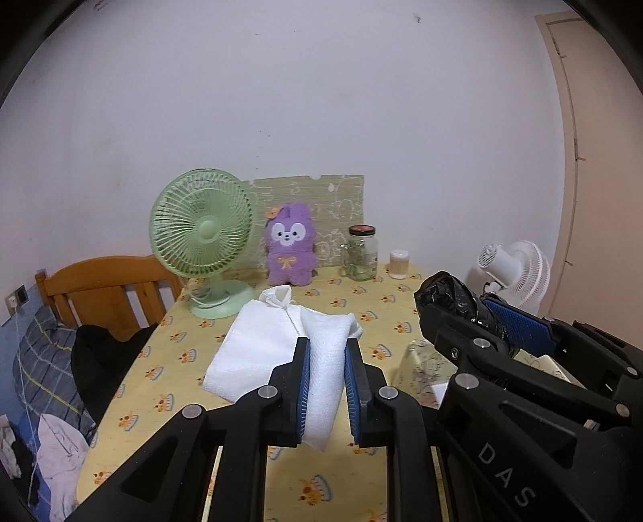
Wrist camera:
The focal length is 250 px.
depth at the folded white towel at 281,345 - 126 millimeters
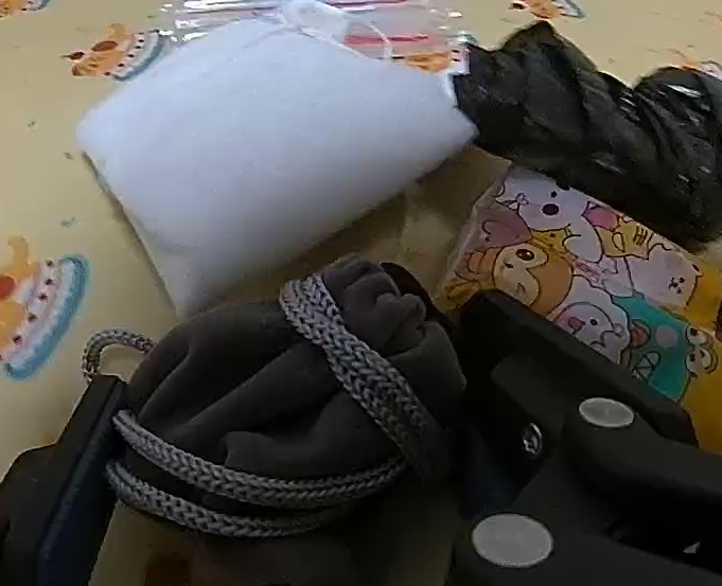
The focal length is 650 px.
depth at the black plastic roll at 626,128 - 138 millimeters
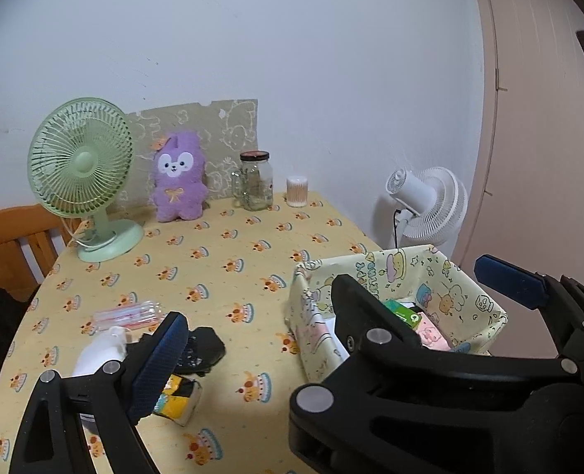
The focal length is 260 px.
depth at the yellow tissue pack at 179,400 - 186 millimeters
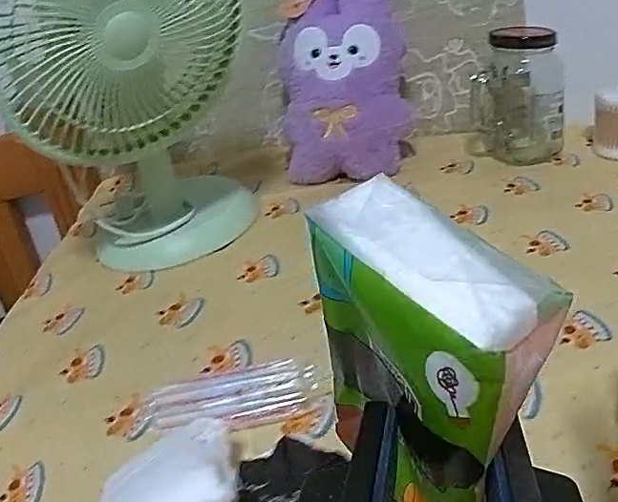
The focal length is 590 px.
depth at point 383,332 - 103 millimeters
